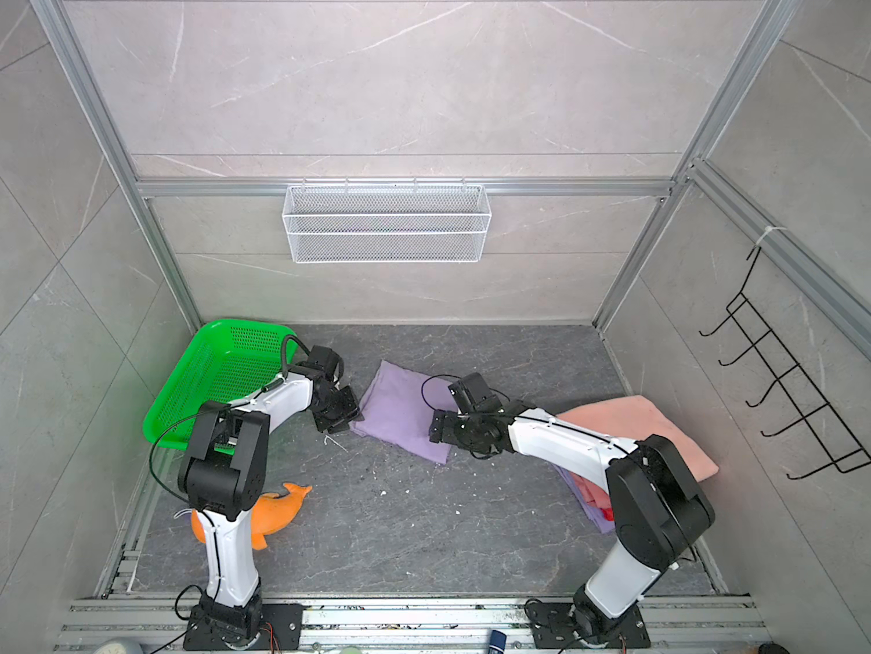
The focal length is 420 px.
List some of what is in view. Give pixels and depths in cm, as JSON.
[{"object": "black wire hook rack", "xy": [817, 420], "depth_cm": 65.0}, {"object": "green tape roll", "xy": [348, 652], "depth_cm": 72.3}]
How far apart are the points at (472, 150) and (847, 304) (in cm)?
65.5
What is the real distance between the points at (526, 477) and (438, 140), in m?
0.74
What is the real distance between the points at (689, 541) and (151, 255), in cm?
116.2
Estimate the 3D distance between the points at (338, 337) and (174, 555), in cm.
65.2
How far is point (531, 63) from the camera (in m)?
0.76
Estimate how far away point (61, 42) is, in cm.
72.1
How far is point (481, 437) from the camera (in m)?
0.70
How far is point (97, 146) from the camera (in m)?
0.84
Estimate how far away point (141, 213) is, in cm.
95.2
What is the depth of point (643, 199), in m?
0.97
